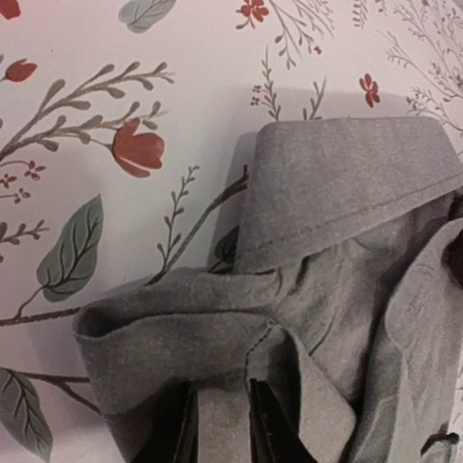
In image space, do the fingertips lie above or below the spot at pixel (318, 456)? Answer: above
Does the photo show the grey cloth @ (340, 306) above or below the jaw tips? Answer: above
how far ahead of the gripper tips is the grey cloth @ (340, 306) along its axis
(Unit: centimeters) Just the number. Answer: 2.8
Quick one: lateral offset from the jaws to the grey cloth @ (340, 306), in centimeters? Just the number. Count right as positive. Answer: 4.3
